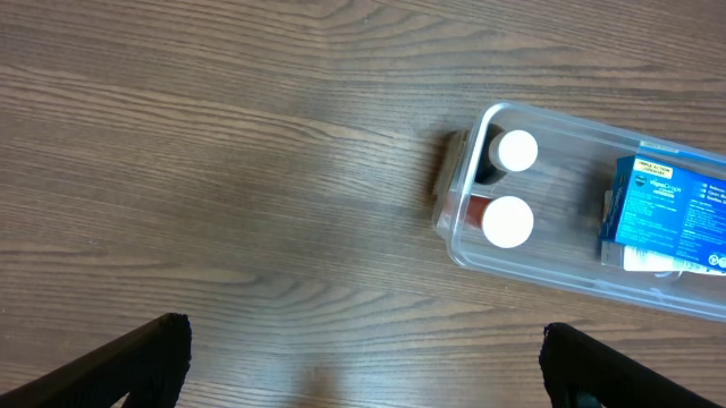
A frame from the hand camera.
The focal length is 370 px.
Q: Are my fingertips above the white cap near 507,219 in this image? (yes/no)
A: no
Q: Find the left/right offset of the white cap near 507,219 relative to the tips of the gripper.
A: right by 9.5 cm
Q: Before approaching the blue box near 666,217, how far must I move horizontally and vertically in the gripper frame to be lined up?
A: right by 27.4 cm / down by 8.3 cm
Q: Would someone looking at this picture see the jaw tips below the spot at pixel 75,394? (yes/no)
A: no
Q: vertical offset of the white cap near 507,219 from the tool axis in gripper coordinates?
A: down by 4.3 cm
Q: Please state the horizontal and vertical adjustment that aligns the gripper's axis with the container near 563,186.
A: right by 21.2 cm / down by 8.2 cm
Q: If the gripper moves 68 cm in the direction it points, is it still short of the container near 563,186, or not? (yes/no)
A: no
